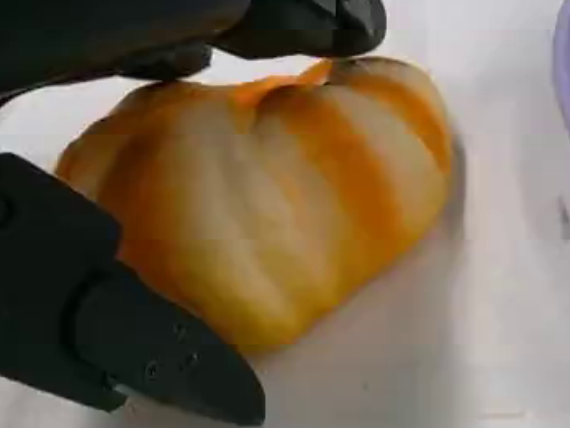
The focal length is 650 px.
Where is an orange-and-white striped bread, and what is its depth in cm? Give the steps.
Position in the image: (269, 195)
Endpoints: (210, 84), (366, 283)
Apparent size = sqrt((366 - 210)^2 + (283 - 84)^2) = 253 px
Real size: about 5.7 cm
Depth = focal length * real size / apparent size = 650 * 5.7 / 253 = 14.6 cm
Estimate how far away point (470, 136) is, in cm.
17.8
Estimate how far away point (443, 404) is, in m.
0.129
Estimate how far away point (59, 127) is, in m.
0.258
